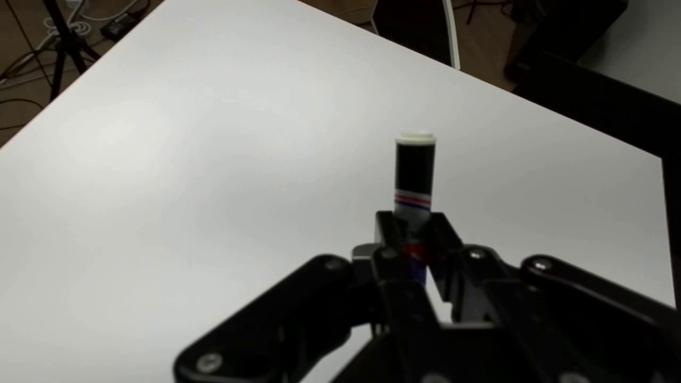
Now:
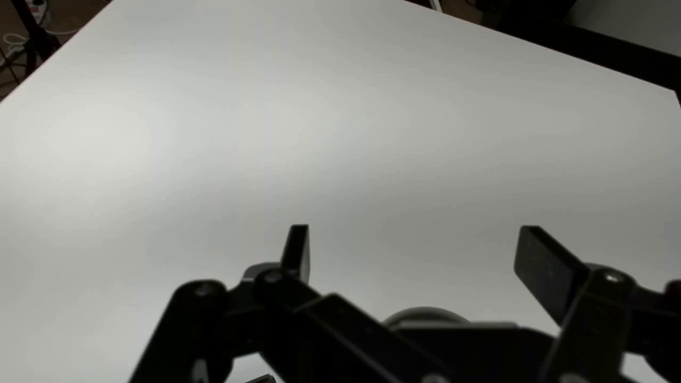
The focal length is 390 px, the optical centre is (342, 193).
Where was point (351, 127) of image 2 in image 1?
[320, 180]
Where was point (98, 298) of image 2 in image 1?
[68, 330]
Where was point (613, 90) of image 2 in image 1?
[594, 153]
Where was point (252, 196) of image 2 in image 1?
[216, 244]
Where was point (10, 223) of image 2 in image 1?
[4, 256]
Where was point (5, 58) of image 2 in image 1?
[42, 42]
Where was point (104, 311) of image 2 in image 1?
[72, 343]
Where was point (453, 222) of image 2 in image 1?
hidden
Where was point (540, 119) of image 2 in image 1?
[510, 182]
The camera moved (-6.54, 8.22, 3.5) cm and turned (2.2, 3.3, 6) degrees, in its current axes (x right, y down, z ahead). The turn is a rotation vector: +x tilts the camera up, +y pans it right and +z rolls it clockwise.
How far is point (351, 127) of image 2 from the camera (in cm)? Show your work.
In image 1: (320, 180)
Lens distortion: small
Without the rotation = (320, 180) rotated by (-2.2, -3.3, -6) degrees = (297, 198)
Shift in y = 198 - 127 = 71 px
Pixels from centre = 198 - 193 = 5 px
Depth = (focal length * move down - pixels from centre * move ahead) / shift = (390 * 8.22 - 5 * 3.5) / 71 = (3205.8 - 17.5) / 71 = 3188.3 / 71 = 44.9 cm
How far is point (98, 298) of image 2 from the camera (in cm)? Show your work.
In image 1: (68, 330)
Lens distortion: small
Without the rotation = (68, 330) rotated by (-2.2, -3.3, -6) degrees = (46, 384)
Shift in y = 384 - 298 = 86 px
Pixels from centre = 384 - 193 = 191 px
Depth = (focal length * move down - pixels from centre * move ahead) / shift = (390 * 8.22 - 191 * 3.5) / 86 = (3205.8 - 668.5) / 86 = 2537.3 / 86 = 29.5 cm
